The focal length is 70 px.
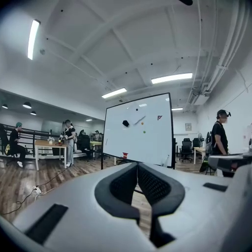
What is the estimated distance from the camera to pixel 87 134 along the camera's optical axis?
179.34 inches

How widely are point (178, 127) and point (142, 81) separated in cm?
405.4

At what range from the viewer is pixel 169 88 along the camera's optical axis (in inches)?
122.66

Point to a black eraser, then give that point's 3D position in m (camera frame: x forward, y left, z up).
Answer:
(125, 123), at (1.125, 0.012, 0.041)

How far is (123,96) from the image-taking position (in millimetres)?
4447

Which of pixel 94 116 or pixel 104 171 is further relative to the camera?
pixel 94 116

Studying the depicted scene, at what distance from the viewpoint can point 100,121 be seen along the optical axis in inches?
210.16

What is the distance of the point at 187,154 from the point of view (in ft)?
9.532

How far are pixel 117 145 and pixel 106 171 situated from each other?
3.789ft

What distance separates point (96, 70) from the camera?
2750 mm

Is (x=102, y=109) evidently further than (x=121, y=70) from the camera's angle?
Yes

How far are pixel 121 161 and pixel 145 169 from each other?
3318 millimetres

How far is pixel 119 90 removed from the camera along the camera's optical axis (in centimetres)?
277.9

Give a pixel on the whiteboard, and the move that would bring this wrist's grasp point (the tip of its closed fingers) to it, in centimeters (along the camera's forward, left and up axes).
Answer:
(138, 130), offset (90.3, -14.1, -1.2)

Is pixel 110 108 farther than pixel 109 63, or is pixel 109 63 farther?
pixel 109 63

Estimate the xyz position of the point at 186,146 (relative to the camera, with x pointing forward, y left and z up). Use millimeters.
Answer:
(3127, -3227, -1127)

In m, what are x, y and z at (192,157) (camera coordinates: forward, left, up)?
(3.054, -3.709, -1.861)

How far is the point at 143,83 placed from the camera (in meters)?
3.330

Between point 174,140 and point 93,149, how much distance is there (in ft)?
13.588

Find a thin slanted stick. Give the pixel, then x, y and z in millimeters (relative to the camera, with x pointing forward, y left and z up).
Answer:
(139, 120), at (1020, -194, 80)
